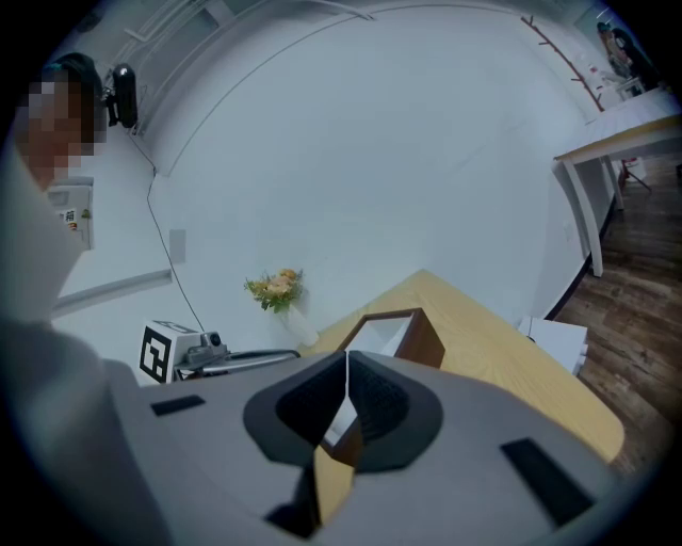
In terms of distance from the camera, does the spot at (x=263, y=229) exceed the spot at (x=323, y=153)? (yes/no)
yes
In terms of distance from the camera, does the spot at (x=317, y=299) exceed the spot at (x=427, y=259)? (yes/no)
yes
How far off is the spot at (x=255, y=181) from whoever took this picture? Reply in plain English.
The spot at (x=255, y=181) sits about 58.7 cm away.
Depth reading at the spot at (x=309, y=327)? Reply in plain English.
That's 58.3 cm.
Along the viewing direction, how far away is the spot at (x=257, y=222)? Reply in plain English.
Roughly 61.5 cm.
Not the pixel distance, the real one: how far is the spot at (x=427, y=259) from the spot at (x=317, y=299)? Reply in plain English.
approx 44.8 cm
